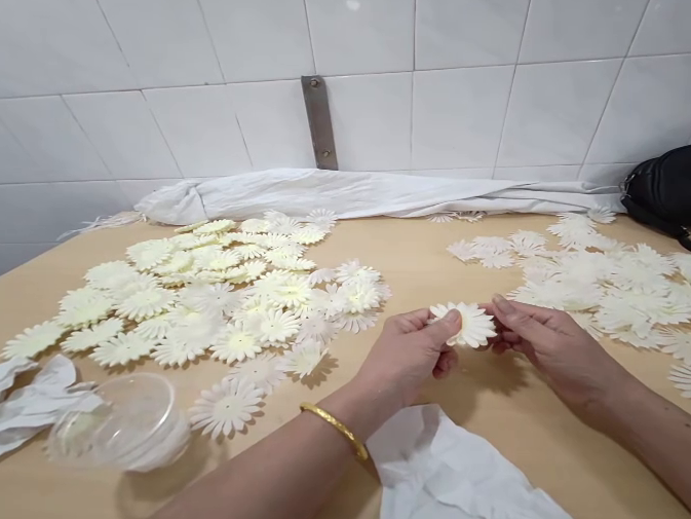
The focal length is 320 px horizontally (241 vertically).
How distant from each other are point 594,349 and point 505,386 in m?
0.10

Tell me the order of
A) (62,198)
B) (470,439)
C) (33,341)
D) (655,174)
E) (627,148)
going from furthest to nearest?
(62,198), (627,148), (655,174), (33,341), (470,439)

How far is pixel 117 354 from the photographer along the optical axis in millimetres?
343

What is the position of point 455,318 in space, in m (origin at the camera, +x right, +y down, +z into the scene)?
(0.093, 0.066, 0.272)

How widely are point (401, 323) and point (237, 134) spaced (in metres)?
0.53

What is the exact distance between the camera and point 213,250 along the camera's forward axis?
0.50m

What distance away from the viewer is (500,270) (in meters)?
0.42

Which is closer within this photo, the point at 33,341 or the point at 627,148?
the point at 33,341

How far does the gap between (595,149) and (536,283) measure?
374mm

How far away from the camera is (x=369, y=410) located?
221mm

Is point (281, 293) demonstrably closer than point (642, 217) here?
Yes

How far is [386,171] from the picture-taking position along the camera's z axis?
1.897 ft

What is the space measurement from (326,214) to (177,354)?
1.187 ft

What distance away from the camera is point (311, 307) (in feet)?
1.25

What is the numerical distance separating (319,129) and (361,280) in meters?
0.36

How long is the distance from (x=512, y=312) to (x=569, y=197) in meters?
0.44

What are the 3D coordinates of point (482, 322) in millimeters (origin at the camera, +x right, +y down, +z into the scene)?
(112, 68, 263)

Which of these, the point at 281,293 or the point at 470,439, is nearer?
the point at 470,439

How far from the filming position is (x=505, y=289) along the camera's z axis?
392 mm

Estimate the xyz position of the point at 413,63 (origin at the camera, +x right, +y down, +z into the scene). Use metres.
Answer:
(0.101, -0.386, 0.449)

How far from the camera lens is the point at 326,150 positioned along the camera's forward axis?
0.56m

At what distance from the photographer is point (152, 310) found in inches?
15.03

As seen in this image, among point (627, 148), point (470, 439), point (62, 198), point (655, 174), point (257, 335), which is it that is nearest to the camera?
point (470, 439)
